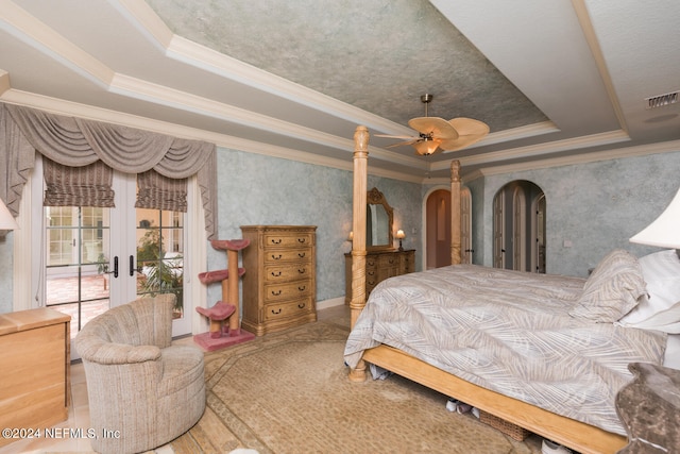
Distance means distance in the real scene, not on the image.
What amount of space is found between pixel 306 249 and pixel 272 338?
1.25 metres

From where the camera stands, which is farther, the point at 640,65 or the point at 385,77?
the point at 385,77

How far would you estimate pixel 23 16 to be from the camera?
1.93 meters

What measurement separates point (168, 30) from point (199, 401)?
2660 mm

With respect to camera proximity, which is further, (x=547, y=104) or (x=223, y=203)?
(x=223, y=203)

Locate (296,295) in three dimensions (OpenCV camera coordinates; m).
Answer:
(-0.58, 0.92, 4.29)

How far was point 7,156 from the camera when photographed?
263 centimetres

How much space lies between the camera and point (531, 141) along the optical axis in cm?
461

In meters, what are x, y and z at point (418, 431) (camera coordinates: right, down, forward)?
(0.51, 1.33, 2.07)

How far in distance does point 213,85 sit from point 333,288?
3.56 metres

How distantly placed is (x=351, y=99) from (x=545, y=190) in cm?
383

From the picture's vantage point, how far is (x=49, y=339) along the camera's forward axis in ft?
7.09

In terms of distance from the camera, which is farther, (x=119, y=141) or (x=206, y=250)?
(x=206, y=250)

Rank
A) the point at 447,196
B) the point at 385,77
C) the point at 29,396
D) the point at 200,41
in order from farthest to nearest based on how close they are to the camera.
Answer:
the point at 447,196, the point at 385,77, the point at 200,41, the point at 29,396

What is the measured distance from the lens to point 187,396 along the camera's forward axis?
206cm

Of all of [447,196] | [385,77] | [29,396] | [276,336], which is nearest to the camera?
[29,396]

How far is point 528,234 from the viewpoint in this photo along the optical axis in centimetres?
723

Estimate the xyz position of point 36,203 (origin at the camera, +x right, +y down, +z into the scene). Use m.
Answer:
(-2.81, -0.22, 2.94)

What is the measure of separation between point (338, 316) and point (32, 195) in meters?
3.70

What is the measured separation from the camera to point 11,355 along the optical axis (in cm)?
200

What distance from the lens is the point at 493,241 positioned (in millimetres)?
5949

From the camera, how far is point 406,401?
7.96ft

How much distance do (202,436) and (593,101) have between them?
4.45 metres
